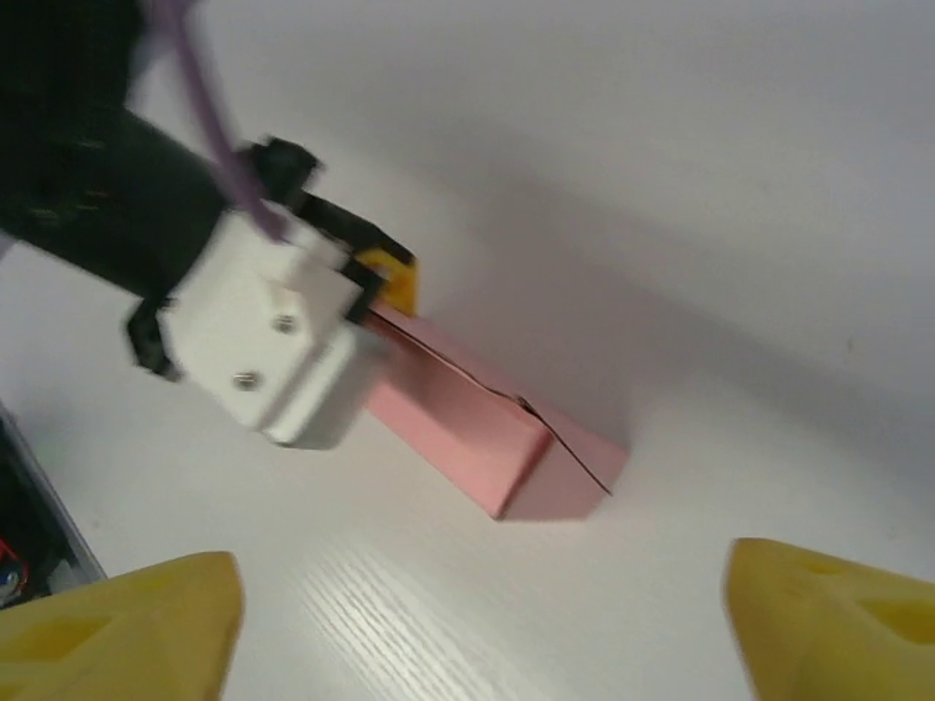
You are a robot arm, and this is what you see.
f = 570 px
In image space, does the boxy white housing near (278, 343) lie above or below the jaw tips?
above

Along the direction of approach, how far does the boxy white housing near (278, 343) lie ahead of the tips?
around 0.076 m

